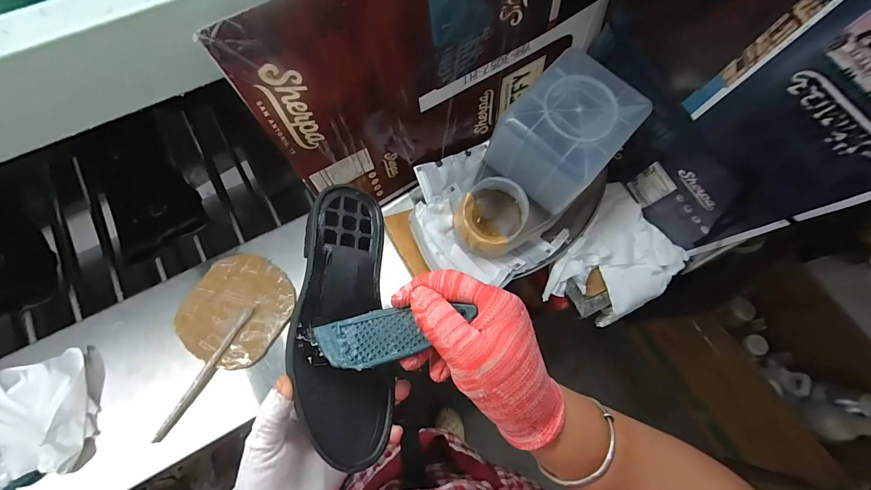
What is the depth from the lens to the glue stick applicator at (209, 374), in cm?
50.5
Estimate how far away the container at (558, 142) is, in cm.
48.7
